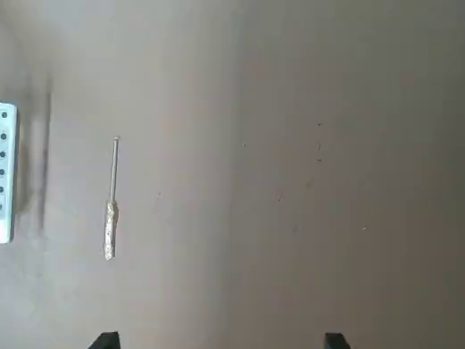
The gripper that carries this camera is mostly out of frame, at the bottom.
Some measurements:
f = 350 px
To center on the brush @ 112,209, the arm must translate left.
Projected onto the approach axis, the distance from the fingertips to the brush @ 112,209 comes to 400mm.
